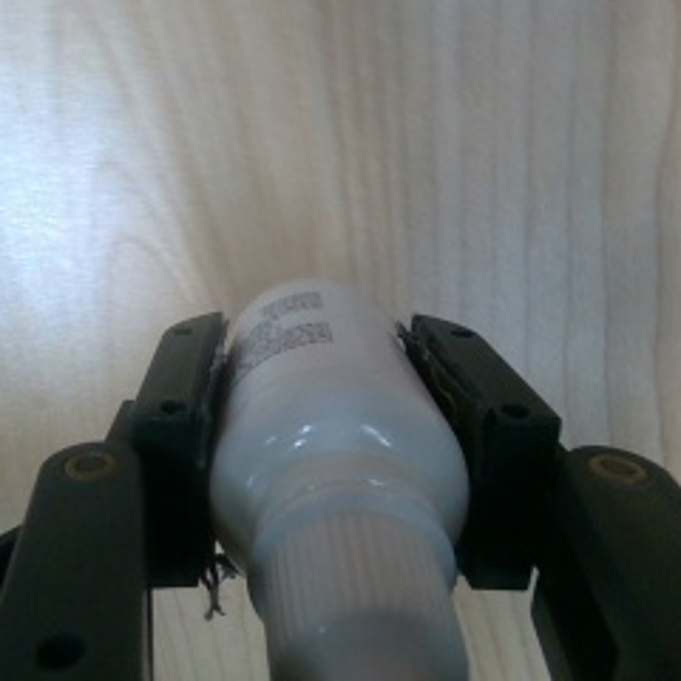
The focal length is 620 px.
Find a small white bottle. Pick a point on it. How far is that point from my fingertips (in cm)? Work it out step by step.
Where the fingertips would meet: at (303, 376), depth ≈ 11.2 cm
Small white bottle: at (341, 478), depth ≈ 6.5 cm
Forward = object depth - fingertip depth = 6.5 - 11.2 = -4.7 cm
Right of the fingertips ≈ 0.0 cm
Down from the fingertips ≈ 0.8 cm
Straight-line distance = √(forward² + right² + down²) = √((-4.7)² + 0.0² + 0.8²) = 4.8 cm
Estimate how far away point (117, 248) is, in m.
0.127
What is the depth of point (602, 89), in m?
0.122
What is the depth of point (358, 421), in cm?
7.0
